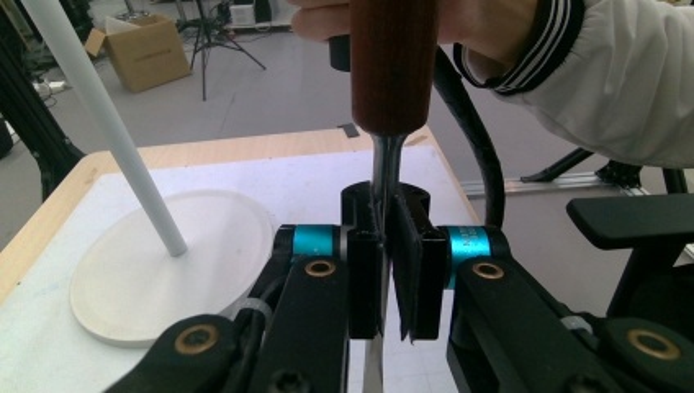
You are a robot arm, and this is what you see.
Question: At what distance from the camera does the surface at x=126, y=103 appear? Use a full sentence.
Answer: From the look of it, the surface at x=126, y=103 is 224.0 cm from the camera.

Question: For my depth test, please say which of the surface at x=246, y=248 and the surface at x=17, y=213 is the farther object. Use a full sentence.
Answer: Given the surface at x=246, y=248 and the surface at x=17, y=213, the farther one from the lens is the surface at x=17, y=213.

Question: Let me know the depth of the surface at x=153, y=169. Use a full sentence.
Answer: The depth at the surface at x=153, y=169 is 52.9 cm.

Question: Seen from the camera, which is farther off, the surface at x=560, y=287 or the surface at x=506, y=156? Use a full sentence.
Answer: Measured from the camera, the farther of the surface at x=560, y=287 and the surface at x=506, y=156 is the surface at x=506, y=156.

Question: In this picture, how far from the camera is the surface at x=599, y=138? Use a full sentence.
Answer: The surface at x=599, y=138 sits 27.3 cm from the camera.

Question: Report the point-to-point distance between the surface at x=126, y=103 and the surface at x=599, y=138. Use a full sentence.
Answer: Measured point to point, the surface at x=126, y=103 and the surface at x=599, y=138 are 259.0 cm apart.

